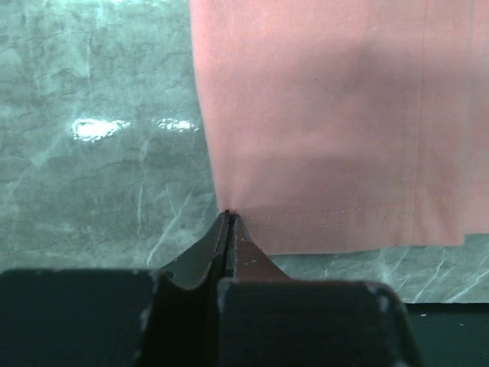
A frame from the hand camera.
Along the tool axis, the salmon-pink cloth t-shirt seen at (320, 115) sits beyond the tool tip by 1 in.
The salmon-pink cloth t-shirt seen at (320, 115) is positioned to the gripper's right.
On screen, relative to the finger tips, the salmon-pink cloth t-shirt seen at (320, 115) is higher.
